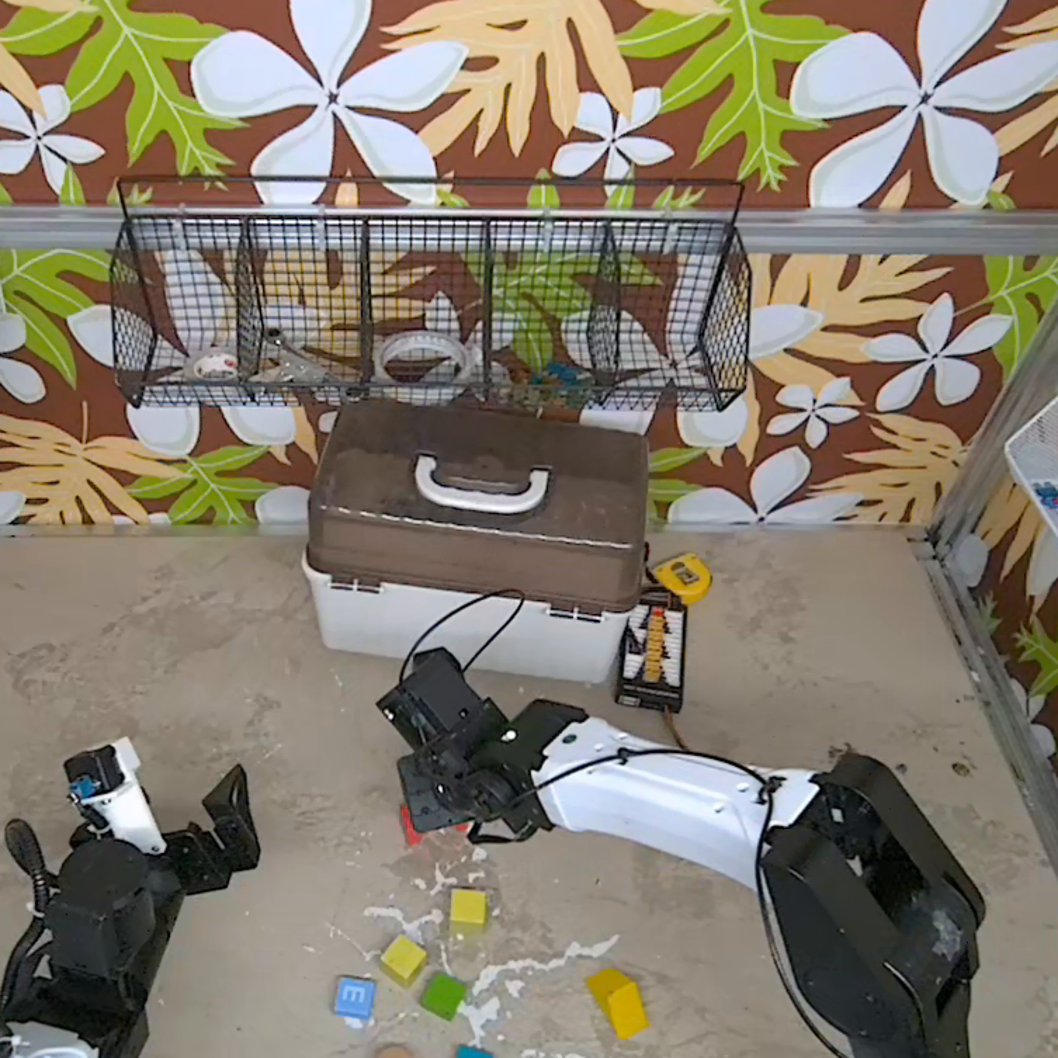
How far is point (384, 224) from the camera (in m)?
0.925
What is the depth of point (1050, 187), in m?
0.935
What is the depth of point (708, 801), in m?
0.578
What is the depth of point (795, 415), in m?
1.140
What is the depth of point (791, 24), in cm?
82.4
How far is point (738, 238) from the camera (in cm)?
91.6
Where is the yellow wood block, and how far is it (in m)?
(621, 1001), 0.866 m
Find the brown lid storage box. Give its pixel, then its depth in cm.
(514, 541), 92.7 cm
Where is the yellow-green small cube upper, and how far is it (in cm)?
(469, 909), 90.9 cm
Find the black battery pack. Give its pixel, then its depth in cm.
(651, 675), 107.6 cm
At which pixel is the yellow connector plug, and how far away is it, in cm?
(683, 573), 115.9 cm
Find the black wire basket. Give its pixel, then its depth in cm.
(250, 294), 98.4 cm
